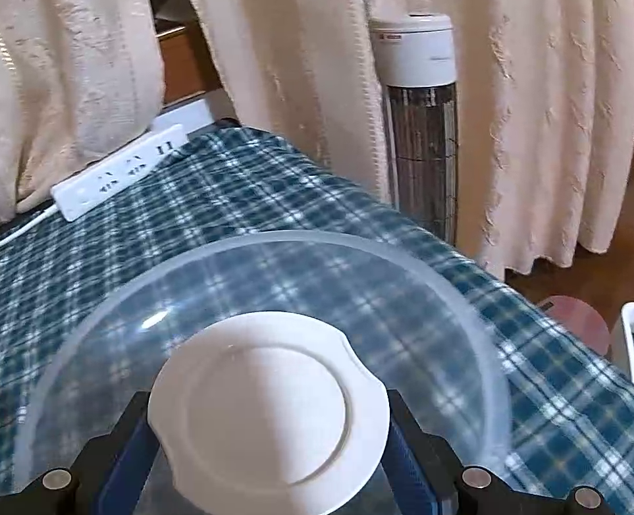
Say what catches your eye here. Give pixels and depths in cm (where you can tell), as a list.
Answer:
- clear plastic bowl [438,303]
- white dish [267,417]: 10.1 cm

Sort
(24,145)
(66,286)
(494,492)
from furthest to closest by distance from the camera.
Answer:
(24,145) → (66,286) → (494,492)

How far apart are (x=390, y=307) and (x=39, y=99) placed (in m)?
0.51

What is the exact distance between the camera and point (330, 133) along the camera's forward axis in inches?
21.61

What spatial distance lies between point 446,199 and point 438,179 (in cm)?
4.8

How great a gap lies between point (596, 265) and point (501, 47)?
0.96 metres

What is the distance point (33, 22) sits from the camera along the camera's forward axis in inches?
14.45

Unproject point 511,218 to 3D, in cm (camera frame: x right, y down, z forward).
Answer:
(49.3, -10.6, 94.3)

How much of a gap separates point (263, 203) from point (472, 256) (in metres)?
0.72

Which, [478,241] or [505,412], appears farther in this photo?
[478,241]

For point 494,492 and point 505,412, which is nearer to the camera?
point 494,492

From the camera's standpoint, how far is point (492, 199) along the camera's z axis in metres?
0.81

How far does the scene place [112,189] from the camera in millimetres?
444

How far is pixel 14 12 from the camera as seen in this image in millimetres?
341

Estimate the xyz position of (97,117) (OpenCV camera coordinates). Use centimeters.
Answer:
(-23.5, -16.0, 38.1)

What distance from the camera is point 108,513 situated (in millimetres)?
64

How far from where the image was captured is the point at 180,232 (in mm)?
335

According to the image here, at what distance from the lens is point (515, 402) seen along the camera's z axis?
16.1cm
